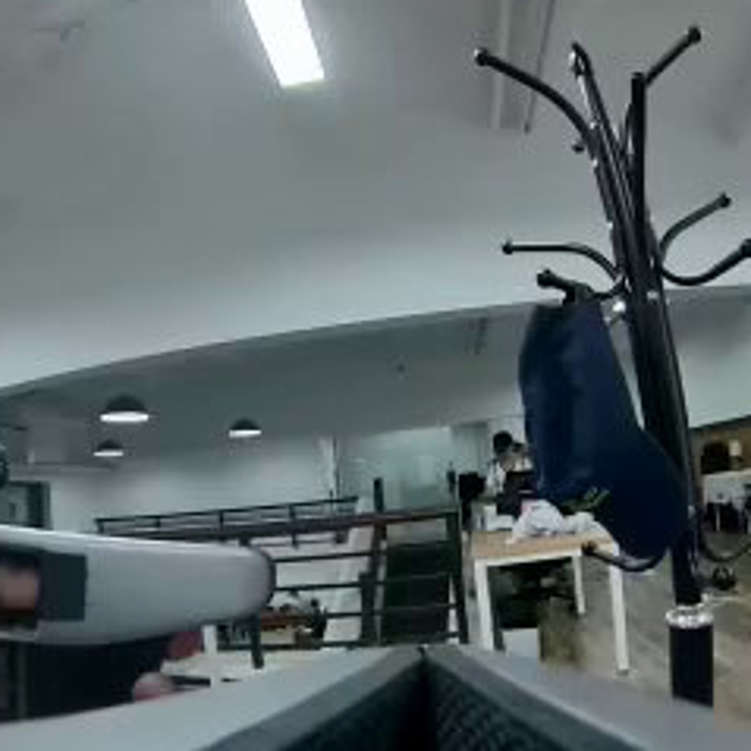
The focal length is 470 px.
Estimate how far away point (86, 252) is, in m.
3.057
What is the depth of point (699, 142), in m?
2.845
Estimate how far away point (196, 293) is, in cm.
307.3
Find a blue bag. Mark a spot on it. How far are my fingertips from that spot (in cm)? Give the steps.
Where the fingertips would meet: pixel (393, 643), depth ≈ 10.7 cm
Blue bag: pixel (601, 425), depth ≈ 44.7 cm
Forward = object depth − fingertip depth = 44.7 − 10.7 = 34.0 cm
Right of the fingertips ≈ 18.2 cm
Down from the fingertips ≈ -4.8 cm
Distance = √(forward² + right² + down²) = √(34.0² + 18.2² + (-4.8)²) = 38.9 cm
